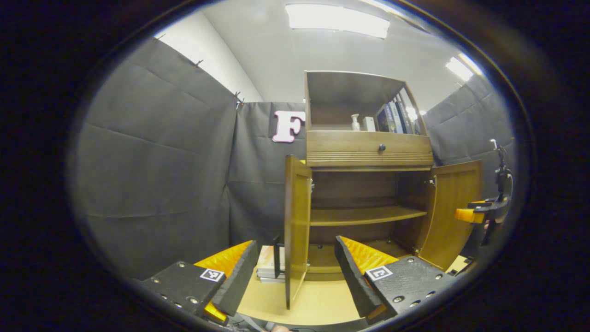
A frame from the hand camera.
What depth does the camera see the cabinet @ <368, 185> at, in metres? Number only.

0.831

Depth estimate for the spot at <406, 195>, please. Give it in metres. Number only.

0.681

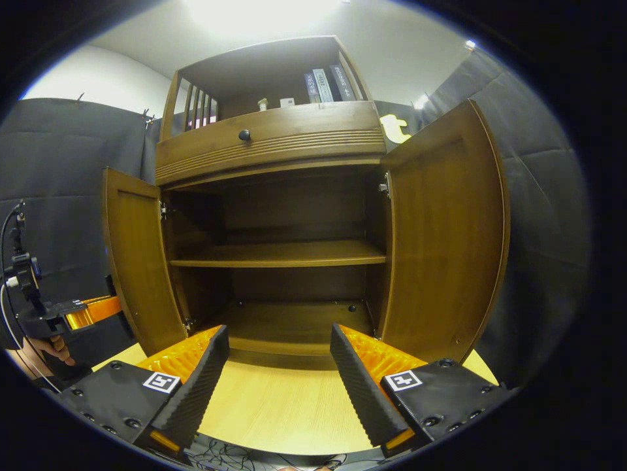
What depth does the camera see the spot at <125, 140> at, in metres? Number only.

0.820

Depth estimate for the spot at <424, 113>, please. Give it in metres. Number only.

1.042

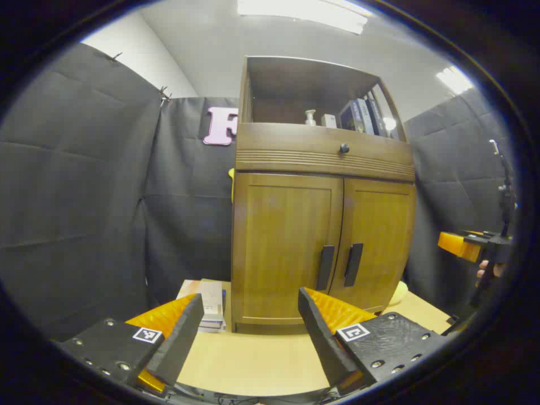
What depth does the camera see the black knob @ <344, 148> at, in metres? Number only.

0.463

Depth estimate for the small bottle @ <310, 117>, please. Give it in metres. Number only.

0.717

